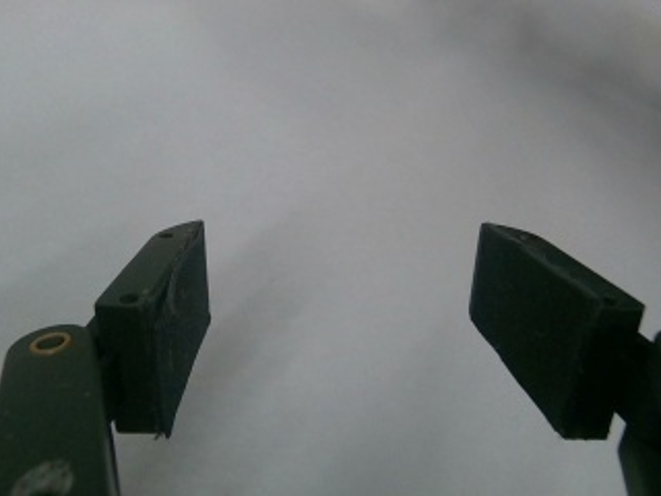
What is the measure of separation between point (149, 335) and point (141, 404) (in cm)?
1.2

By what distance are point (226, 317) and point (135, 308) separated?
0.268 feet

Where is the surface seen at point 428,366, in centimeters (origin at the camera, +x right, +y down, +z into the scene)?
(3.5, 4.3, 16.7)

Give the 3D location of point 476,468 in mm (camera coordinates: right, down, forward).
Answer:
(49, 75, 156)

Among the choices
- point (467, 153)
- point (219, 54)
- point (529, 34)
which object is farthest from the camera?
point (529, 34)

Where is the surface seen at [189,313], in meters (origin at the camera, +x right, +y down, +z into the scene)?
(-0.028, 0.013, 0.085)

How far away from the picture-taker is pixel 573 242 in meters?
0.233

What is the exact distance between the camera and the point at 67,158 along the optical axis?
147 millimetres

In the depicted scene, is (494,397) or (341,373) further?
(494,397)

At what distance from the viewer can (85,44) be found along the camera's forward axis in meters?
0.173

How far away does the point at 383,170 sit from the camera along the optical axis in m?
0.205

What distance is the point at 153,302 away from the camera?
0.067 metres

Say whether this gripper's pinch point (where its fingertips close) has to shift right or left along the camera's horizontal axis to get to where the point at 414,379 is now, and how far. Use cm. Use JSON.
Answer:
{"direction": "right", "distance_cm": 2.8}

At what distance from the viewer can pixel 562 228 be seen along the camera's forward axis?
23.5 centimetres

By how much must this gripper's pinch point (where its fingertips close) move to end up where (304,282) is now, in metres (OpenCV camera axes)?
(-0.011, 0.010, 0.050)

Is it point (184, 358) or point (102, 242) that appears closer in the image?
point (184, 358)

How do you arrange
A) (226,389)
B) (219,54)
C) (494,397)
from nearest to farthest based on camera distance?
(226,389) < (494,397) < (219,54)

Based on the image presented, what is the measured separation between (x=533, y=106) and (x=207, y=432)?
260 mm

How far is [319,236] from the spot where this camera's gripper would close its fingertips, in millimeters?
63

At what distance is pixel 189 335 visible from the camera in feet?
0.278

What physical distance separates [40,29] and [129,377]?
16.9cm

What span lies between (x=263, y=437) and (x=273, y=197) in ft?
0.286

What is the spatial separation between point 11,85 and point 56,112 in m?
0.019

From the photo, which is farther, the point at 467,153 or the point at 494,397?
the point at 467,153

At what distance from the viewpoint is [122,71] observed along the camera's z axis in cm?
17.4

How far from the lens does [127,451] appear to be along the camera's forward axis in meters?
0.116

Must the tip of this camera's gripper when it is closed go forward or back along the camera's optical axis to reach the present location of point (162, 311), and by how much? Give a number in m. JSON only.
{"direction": "back", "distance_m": 0.042}
